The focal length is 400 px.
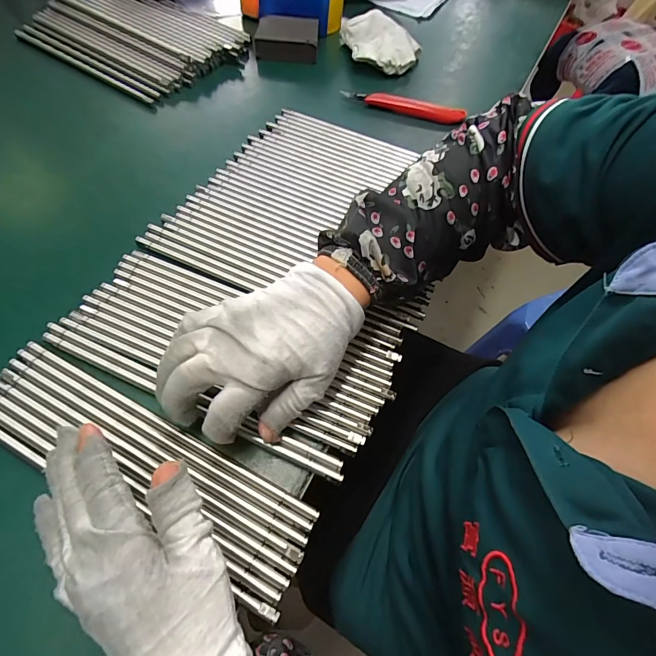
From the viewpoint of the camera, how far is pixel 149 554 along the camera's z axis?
0.192 metres

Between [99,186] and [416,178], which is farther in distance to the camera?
[99,186]

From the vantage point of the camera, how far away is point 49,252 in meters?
0.356

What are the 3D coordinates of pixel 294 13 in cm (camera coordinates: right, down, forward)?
(-4.5, -42.8, 55.0)

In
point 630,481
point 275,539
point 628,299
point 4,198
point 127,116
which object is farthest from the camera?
point 127,116

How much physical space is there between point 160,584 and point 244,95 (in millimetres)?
510

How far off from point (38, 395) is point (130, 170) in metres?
0.252

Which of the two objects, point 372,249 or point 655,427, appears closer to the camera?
point 655,427

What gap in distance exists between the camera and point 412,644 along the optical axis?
0.322 meters

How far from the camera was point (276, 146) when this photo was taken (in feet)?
1.448

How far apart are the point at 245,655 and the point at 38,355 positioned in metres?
0.244

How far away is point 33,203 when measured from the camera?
15.15 inches

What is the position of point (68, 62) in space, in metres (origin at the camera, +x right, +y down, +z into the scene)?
(-0.320, -0.326, 0.496)

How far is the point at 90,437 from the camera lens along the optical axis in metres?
0.220

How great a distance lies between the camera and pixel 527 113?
0.910 ft

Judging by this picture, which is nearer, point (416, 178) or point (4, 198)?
point (416, 178)

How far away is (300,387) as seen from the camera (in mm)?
262

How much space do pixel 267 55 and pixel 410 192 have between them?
0.396 metres

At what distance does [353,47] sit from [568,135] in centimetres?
39.1

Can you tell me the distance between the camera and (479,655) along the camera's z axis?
0.674 feet

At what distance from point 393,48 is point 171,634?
2.016 feet

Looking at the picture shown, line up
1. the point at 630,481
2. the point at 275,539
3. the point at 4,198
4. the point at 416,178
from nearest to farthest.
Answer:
the point at 630,481, the point at 275,539, the point at 416,178, the point at 4,198

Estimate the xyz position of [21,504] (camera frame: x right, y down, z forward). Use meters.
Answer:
(-0.196, 0.113, 0.257)
